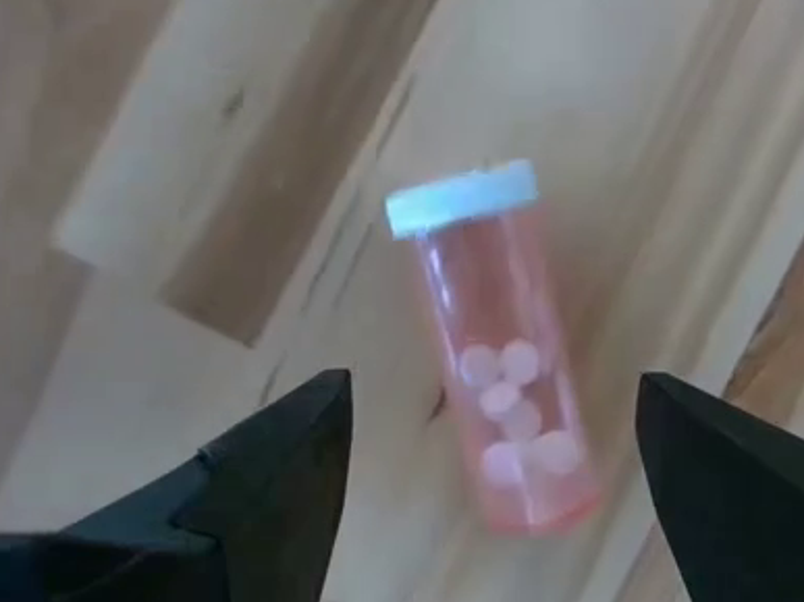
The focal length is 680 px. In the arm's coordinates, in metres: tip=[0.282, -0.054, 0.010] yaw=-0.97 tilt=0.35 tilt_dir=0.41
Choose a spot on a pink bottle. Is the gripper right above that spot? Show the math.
Pink bottle: pixel (499, 353)
Spot straight below the gripper: (491, 384)
Error right in the image ≈ 0.001 m
Error up in the image ≈ 0.005 m
Image right, in the arm's axes = (cos(yaw), sin(yaw)) = (cos(-0.97), sin(-0.97)) = (0.565, -0.825)
Image up, in the arm's axes = (-sin(yaw), cos(yaw)) = (0.825, 0.565)
Move = error right × image right + error up × image up = 0.001 × (0.565, -0.825) + 0.005 × (0.825, 0.565) = (0.005, 0.002) m
New position = tip + move = (0.282, -0.054) + (0.005, 0.002) = (0.287, -0.052) m
Distance to move = √(0.005² + 0.002²) = 0.005 m
Lined up (within 0.02 m)? 0.005 < 0.02, so yes
